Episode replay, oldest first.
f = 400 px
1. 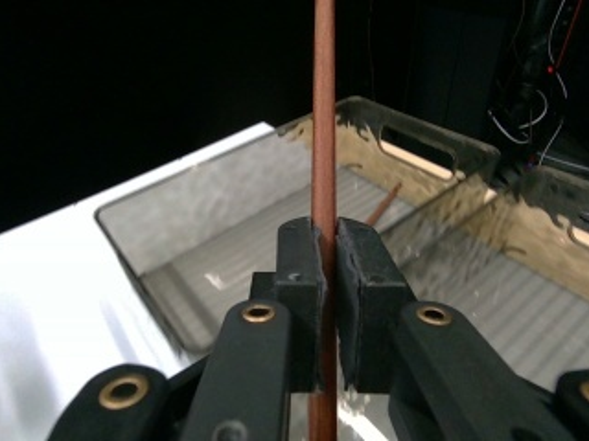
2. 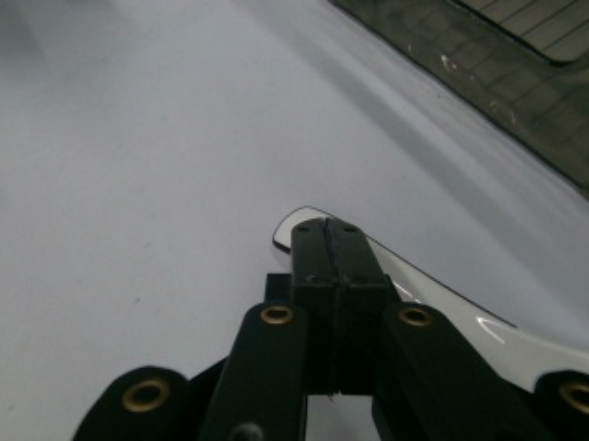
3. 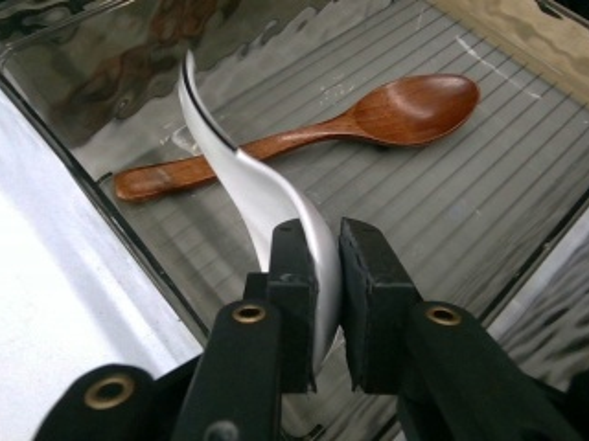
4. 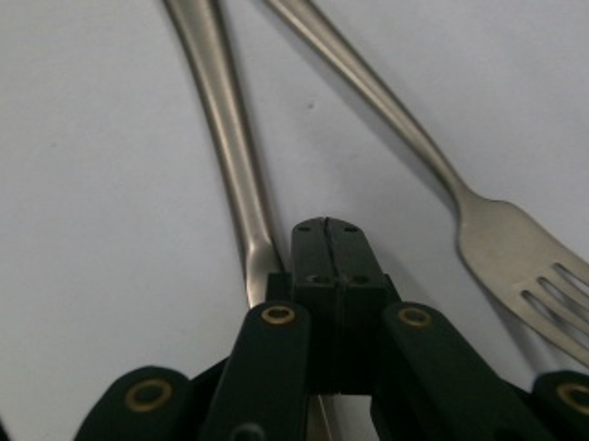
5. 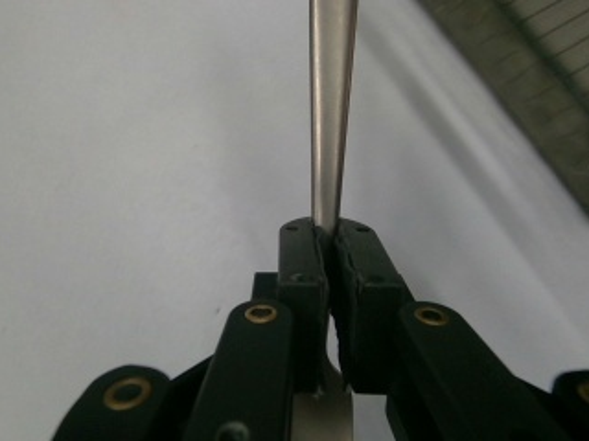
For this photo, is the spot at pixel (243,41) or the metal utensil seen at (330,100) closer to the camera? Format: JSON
{"value": "metal utensil seen at (330,100)"}
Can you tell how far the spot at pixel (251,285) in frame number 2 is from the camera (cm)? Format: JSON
{"value_cm": 12.2}
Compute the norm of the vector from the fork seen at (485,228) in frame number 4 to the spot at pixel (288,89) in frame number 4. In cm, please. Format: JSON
{"value_cm": 6.7}
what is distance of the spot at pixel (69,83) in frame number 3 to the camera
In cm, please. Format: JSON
{"value_cm": 15.0}
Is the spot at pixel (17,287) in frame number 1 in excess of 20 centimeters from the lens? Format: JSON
{"value": true}
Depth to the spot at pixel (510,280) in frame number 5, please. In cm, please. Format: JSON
{"value_cm": 14.8}
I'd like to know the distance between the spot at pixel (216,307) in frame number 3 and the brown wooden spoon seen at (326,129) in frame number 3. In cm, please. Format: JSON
{"value_cm": 10.0}
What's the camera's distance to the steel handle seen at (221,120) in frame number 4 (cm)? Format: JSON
{"value_cm": 11.5}
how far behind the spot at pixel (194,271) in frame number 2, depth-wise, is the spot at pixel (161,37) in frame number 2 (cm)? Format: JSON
{"value_cm": 5.4}
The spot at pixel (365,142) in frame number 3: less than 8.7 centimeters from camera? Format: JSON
{"value": false}
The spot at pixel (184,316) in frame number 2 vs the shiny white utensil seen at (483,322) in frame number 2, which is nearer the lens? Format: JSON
{"value": "shiny white utensil seen at (483,322) in frame number 2"}
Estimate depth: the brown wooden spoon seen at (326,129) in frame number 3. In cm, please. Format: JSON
{"value_cm": 19.8}
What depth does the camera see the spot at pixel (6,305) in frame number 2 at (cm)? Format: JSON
{"value_cm": 12.7}
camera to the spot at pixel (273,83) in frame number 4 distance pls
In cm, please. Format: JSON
{"value_cm": 11.8}
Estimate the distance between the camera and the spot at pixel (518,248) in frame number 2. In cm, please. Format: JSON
{"value_cm": 11.9}
